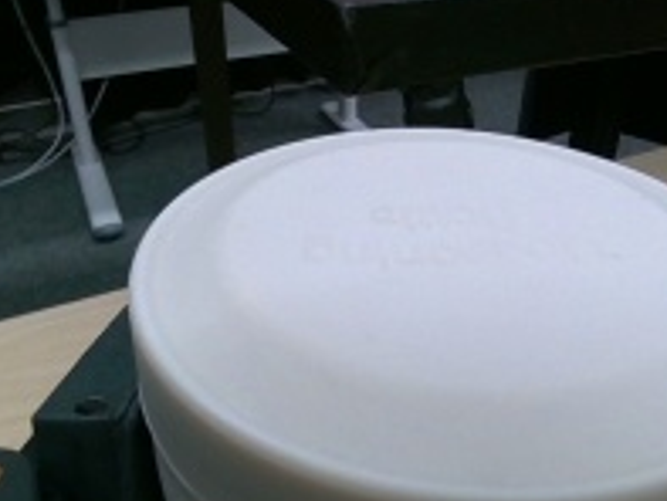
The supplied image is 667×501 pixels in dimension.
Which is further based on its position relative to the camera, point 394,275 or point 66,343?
point 66,343

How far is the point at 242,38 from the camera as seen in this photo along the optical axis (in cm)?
185.8

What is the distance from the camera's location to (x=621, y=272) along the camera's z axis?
7.2 cm

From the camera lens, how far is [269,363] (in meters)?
0.061

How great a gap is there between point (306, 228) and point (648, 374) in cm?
3.6

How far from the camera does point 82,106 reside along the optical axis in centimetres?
172.1

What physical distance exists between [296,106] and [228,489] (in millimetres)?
2158

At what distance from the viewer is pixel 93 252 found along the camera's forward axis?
1592 mm

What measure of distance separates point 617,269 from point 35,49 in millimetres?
2038

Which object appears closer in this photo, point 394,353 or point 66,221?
point 394,353

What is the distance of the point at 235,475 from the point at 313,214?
31 millimetres

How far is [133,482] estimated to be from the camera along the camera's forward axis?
74 millimetres

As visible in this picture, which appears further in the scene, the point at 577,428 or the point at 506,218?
the point at 506,218

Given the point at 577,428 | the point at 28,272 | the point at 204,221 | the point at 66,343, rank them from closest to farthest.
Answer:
the point at 577,428 → the point at 204,221 → the point at 66,343 → the point at 28,272

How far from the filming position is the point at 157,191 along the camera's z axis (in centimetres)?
179.4

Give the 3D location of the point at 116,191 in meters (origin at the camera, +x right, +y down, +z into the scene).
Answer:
(-0.518, -0.140, 1.792)

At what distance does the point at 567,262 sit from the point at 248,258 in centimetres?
3.2

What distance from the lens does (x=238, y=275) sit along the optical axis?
7.1 cm

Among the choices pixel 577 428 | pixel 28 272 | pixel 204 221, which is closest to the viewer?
pixel 577 428

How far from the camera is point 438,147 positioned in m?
0.094

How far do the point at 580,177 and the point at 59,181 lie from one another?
1.937m

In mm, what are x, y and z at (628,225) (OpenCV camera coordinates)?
(32, -3, 80)

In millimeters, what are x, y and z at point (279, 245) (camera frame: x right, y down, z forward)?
(-5, 0, 75)
